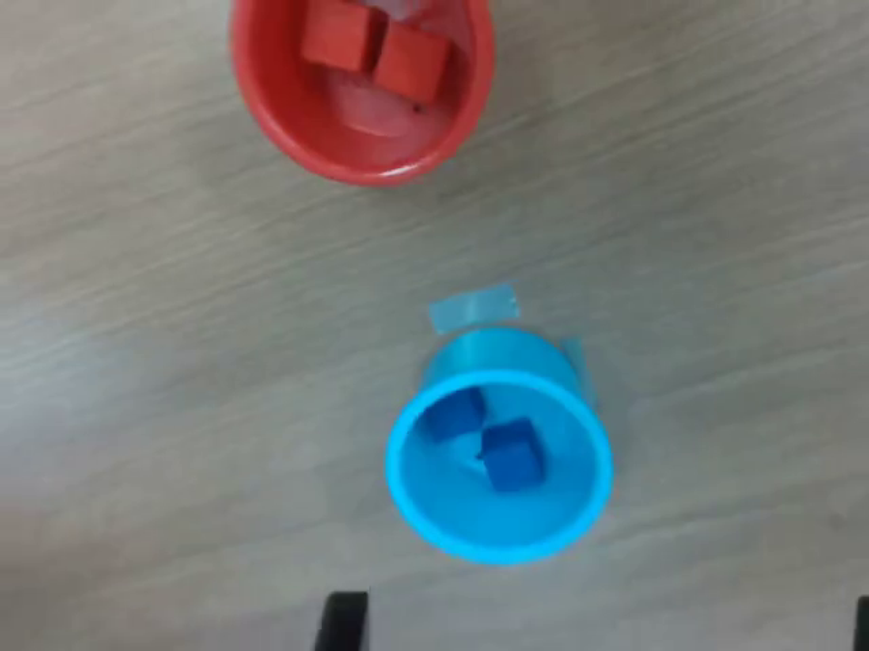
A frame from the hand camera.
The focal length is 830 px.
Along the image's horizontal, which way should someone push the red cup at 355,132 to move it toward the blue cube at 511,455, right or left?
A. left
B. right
B

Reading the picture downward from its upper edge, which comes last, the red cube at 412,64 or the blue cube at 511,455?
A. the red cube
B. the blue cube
B

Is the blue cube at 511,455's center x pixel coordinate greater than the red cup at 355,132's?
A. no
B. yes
B

